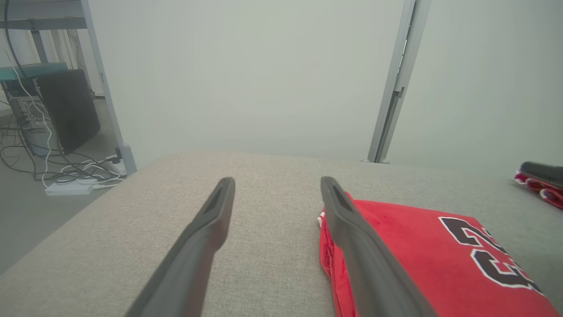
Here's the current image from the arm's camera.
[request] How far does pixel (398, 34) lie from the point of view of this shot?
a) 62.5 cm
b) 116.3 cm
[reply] a
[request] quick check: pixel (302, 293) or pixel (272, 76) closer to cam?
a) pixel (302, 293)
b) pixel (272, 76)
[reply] a
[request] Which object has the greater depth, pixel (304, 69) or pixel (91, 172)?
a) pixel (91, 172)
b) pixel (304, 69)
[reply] a
